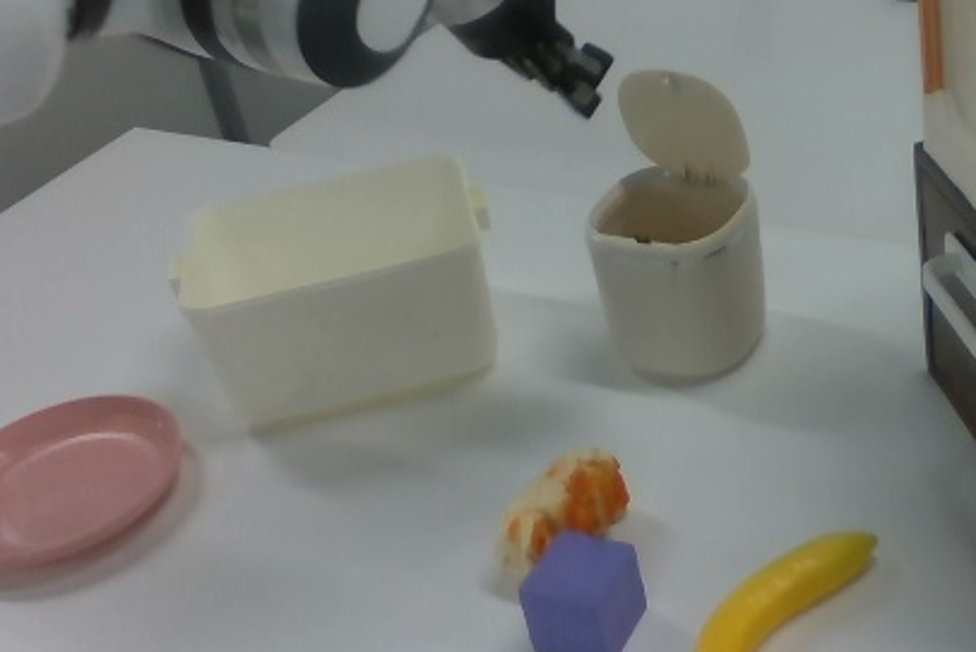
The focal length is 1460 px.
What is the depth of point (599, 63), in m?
0.994
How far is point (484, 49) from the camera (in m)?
0.965
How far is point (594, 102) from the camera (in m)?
1.084
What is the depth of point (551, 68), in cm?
101.7
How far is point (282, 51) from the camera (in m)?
0.804
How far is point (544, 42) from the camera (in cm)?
97.5
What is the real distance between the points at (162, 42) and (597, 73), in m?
0.282
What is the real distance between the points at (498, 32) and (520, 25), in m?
0.015
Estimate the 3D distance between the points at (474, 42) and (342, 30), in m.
0.171
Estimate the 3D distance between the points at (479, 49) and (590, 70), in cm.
7.6
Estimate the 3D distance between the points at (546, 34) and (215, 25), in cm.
22.9
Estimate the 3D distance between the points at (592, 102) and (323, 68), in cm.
30.5
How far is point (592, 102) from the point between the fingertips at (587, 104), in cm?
1.7
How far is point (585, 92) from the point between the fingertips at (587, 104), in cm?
7.7
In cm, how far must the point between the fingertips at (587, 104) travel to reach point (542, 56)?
10.5
